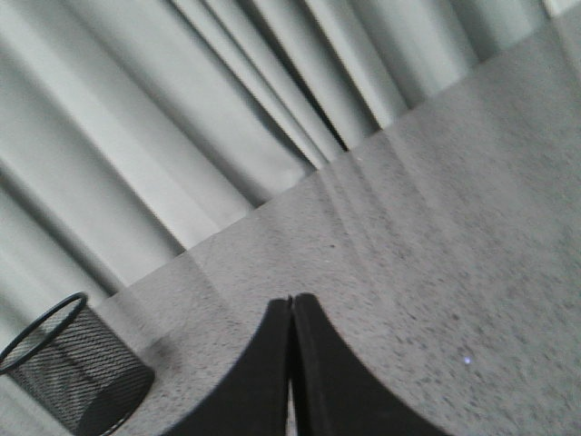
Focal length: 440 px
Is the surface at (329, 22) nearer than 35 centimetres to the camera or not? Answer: no
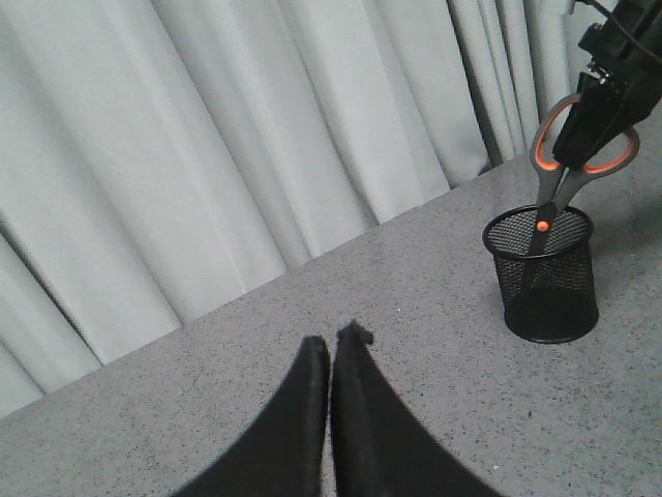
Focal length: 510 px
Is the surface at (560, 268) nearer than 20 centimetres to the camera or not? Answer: no
